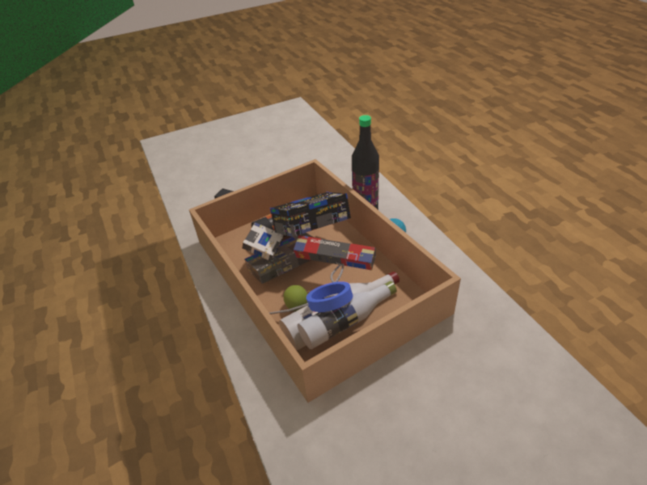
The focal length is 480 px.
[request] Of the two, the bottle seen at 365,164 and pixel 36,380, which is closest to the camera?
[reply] bottle seen at 365,164
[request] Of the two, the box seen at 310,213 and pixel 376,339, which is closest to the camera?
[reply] pixel 376,339
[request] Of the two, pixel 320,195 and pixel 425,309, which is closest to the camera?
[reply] pixel 425,309
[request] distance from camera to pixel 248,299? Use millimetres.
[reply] 1066
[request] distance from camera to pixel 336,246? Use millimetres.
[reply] 1128
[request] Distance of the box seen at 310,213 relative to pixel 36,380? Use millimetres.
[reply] 1407
